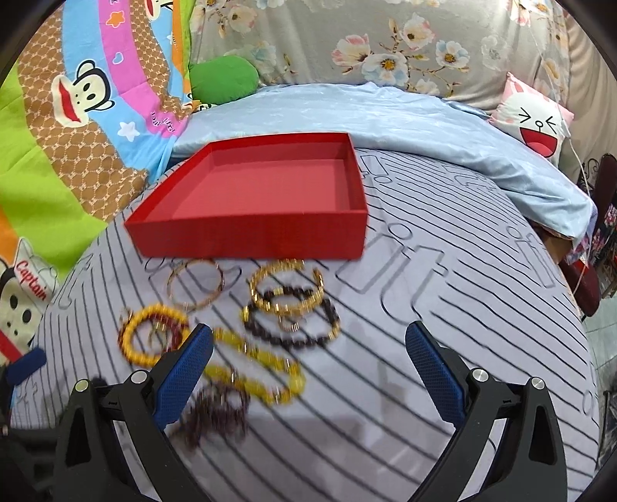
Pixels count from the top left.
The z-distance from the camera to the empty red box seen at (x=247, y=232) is 7.4 in.
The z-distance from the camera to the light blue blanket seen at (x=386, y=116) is 19.7 in.
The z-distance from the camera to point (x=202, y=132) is 17.8 in.
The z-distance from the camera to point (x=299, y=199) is 11.2 in.
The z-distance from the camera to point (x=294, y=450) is 4.2 in.
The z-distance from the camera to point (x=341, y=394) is 5.2 in.
